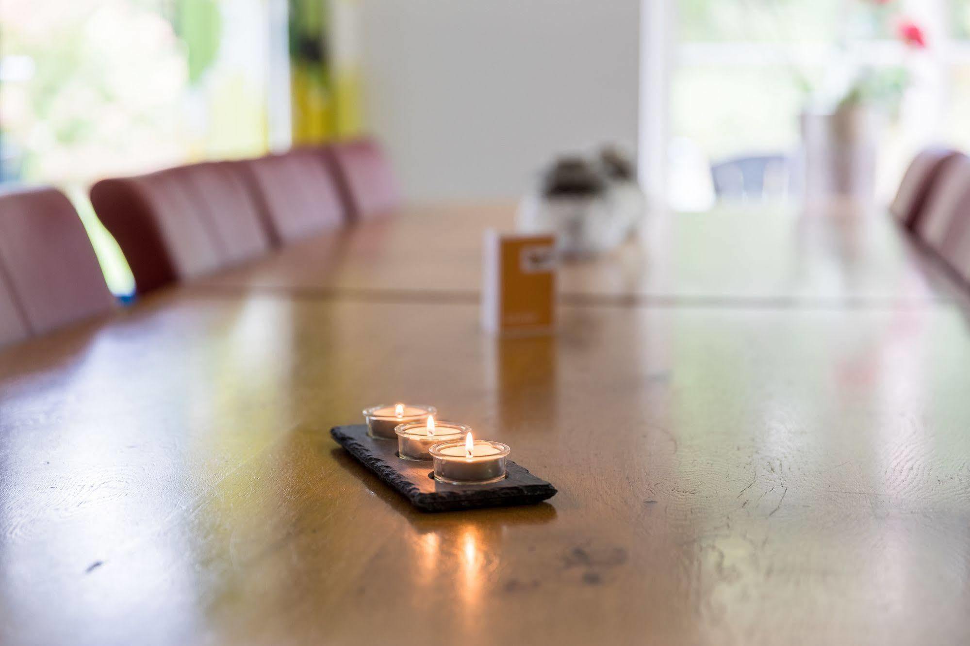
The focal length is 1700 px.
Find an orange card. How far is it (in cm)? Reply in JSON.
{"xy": [519, 283], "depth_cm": 190.0}
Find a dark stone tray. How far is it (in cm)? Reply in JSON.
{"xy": [429, 486], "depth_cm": 134.9}
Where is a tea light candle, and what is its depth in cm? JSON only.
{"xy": [469, 460], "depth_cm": 134.6}
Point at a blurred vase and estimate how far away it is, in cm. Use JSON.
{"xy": [840, 152], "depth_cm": 381.0}
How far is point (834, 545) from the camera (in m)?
1.297
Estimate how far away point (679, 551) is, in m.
1.287
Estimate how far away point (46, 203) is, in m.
1.998
